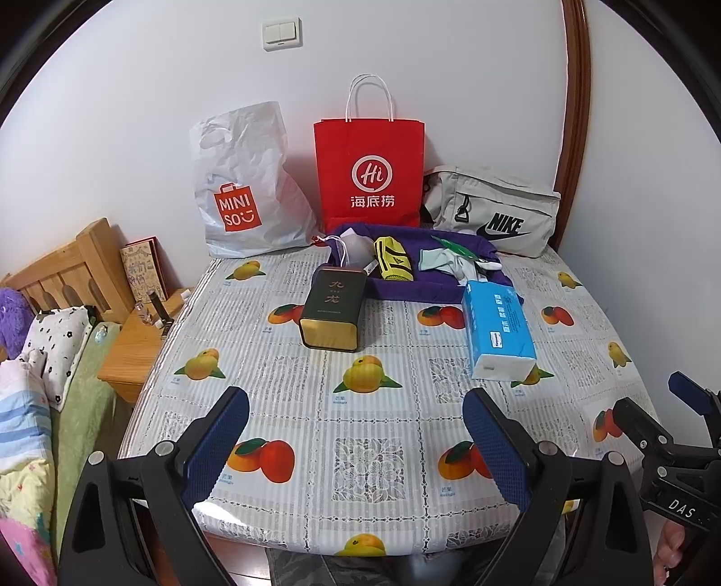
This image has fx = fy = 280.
[request] please estimate depth for the spot at pixel column 386, row 365
Answer in cm.
[reply] 37.6 cm
[request] I'm checking: the spot at pixel column 208, row 357 further than 90 cm from the camera?
[reply] No
[request] please estimate depth for the spot at pixel column 202, row 177
Answer in cm.
[reply] 43.1 cm
[request] Please identify which of the spot at pixel column 323, row 509 and the spot at pixel column 539, row 348 is nearest the camera.
[reply] The spot at pixel column 323, row 509
[request] I'm checking: the spot at pixel column 253, row 109 further than 20 cm from the camera?
[reply] Yes
[request] What's the distance from my viewpoint to the spot at pixel column 312, row 383? Answer in cm.
[reply] 35.5 cm
